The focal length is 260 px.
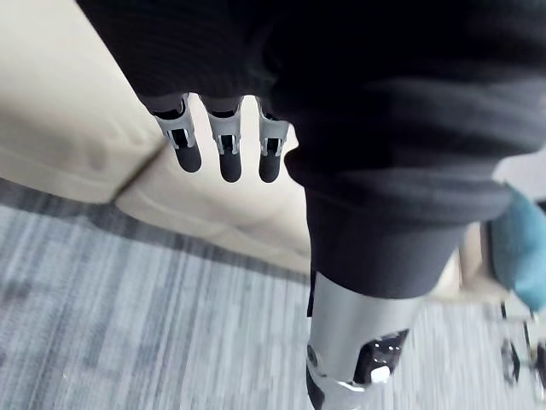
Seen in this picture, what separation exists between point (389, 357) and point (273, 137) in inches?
4.11

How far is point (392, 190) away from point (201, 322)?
30.81 inches

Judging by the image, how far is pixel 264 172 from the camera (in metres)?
0.174

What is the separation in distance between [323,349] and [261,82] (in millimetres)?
72

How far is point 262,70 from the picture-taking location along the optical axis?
0.198 feet

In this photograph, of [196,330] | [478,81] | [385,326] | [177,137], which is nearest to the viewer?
[478,81]

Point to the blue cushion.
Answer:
[521, 257]

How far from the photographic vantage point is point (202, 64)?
0.066 meters

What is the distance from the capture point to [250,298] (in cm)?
83.3

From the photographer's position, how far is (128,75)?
7.6cm

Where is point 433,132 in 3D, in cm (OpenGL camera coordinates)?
(2.5, 1.3, -4.2)

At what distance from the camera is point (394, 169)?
48mm

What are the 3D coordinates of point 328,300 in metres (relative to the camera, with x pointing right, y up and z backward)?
(0.012, -0.022, -0.064)

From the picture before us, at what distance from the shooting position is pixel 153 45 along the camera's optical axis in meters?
0.061

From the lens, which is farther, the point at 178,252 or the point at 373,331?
the point at 178,252

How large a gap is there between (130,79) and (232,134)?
0.081 m

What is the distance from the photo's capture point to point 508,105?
4.2 cm
